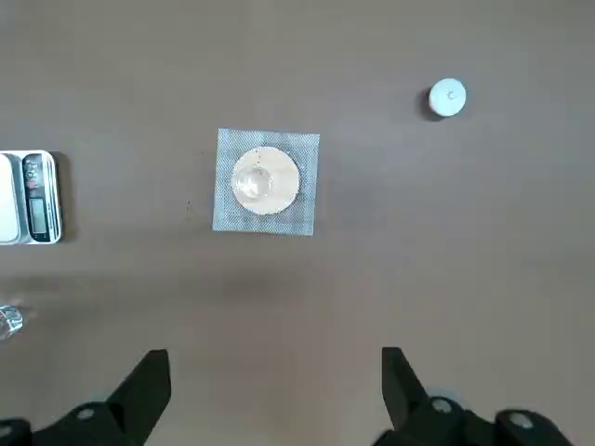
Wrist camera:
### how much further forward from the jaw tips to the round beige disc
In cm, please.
29.2

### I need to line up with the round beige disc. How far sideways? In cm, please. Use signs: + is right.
-3.3

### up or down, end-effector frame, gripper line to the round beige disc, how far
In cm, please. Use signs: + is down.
-7.7

